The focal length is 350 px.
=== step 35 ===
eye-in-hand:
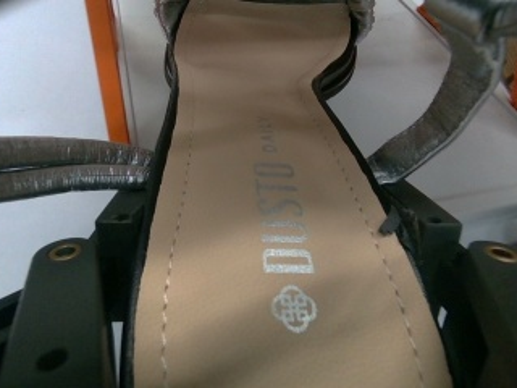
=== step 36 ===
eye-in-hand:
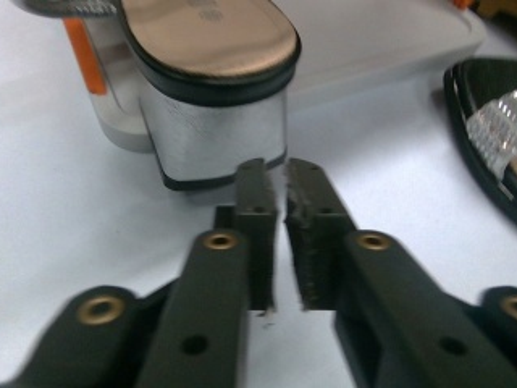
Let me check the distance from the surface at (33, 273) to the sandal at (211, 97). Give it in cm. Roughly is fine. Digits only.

9

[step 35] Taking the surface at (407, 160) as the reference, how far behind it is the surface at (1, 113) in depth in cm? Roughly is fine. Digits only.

8

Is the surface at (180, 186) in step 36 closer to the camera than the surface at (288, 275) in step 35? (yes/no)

no

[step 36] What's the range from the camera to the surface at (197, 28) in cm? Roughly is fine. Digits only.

11

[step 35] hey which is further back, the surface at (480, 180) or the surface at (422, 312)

surface at (480, 180)

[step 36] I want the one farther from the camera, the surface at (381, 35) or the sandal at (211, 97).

surface at (381, 35)

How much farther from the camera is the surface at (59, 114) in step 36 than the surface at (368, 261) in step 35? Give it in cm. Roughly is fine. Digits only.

9

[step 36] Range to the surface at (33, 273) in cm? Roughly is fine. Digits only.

12

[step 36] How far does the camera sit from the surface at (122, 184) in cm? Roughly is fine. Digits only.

14

